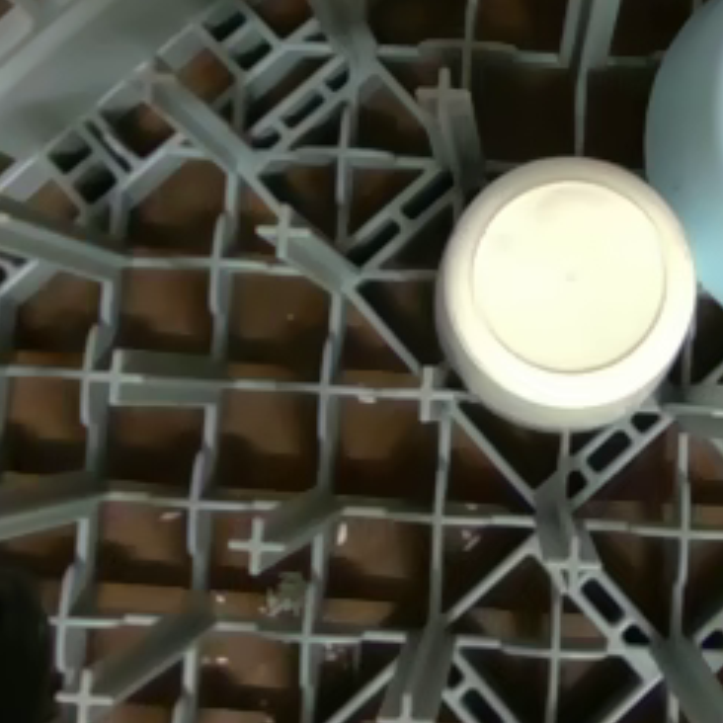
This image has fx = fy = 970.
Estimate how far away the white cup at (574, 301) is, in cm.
22.4
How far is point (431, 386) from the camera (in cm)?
30.4
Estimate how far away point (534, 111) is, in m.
0.325
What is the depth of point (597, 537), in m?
0.310
